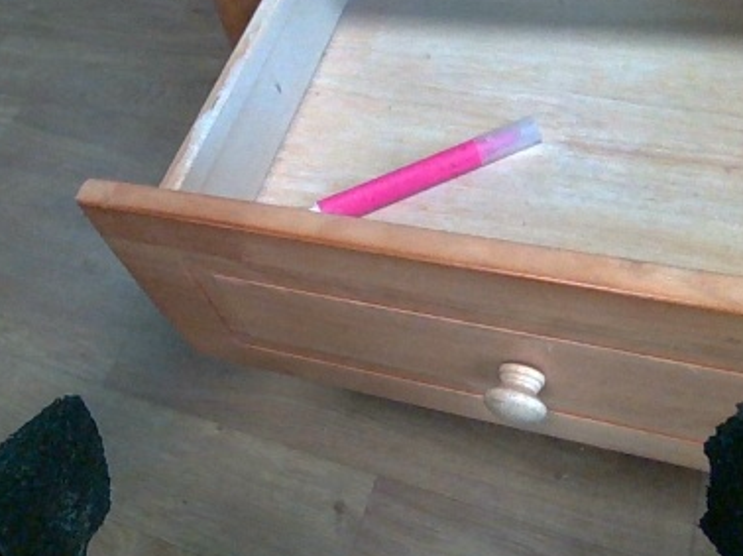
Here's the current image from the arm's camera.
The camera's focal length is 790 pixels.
**Question:** From the jaws, how far left or right is the pink marker near x=427, y=169? Reply in plain English.
**Answer:** Roughly 46 millimetres to the right for the pink marker near x=427, y=169.

**Question:** How far ahead of the fingertips, in the direction they point, is the pink marker near x=427, y=169? Tell me briefly.
**Answer:** Still 312 millimetres.

